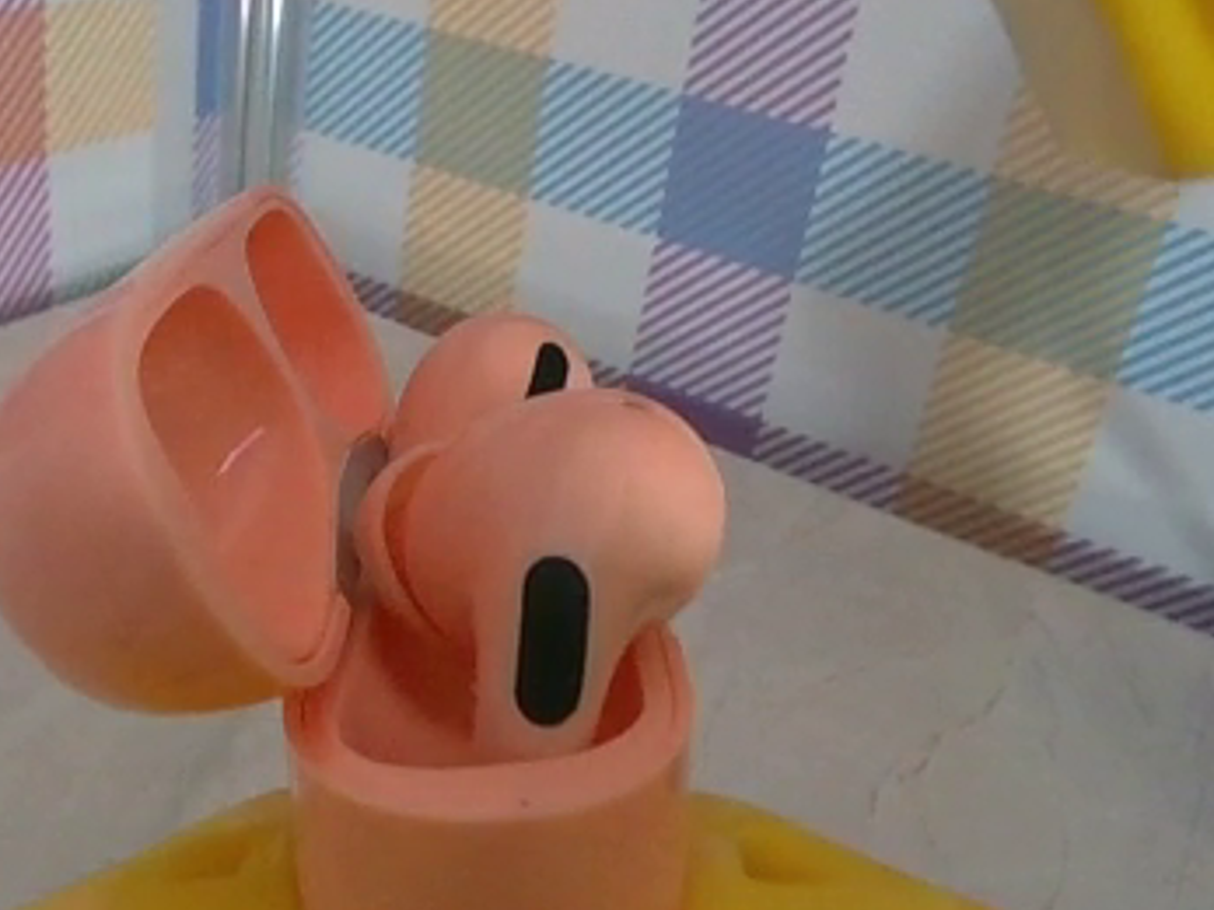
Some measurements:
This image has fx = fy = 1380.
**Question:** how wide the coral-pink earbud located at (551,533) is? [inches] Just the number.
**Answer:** 0.7

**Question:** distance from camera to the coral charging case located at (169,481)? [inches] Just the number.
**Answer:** 2.3

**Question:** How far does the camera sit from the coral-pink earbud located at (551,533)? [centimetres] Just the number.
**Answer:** 6.9

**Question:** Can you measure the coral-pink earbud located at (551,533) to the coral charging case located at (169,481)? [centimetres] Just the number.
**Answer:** 2.0

